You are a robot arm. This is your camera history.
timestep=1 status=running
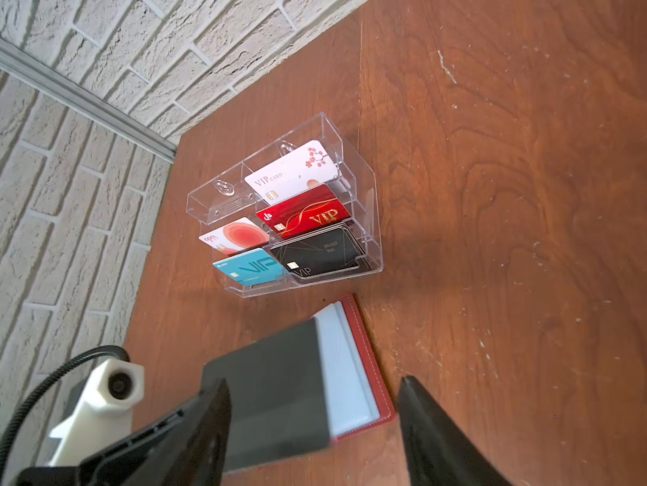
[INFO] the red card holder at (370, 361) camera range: 23.1 cm
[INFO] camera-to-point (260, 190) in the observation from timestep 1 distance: 26.6 cm
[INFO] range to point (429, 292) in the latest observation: 22.9 cm
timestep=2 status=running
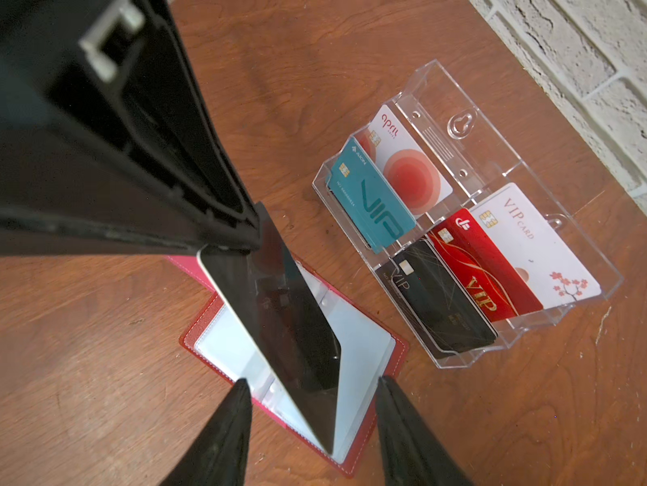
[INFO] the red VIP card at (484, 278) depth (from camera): 22.0 cm
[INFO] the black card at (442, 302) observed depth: 22.3 cm
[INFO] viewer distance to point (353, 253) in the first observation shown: 25.0 cm
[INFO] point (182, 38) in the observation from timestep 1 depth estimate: 46.9 cm
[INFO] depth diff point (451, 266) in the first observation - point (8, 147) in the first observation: -26.0 cm
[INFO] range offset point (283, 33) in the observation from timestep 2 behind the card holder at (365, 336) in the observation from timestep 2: 9.6 cm
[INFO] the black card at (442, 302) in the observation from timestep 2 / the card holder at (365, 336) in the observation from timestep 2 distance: 6.7 cm
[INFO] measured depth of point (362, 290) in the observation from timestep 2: 25.3 cm
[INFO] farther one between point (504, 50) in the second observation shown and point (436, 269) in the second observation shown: Point (504, 50) in the second observation shown
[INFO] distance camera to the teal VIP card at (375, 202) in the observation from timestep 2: 24.1 cm
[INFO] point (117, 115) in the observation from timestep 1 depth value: 62.5 cm
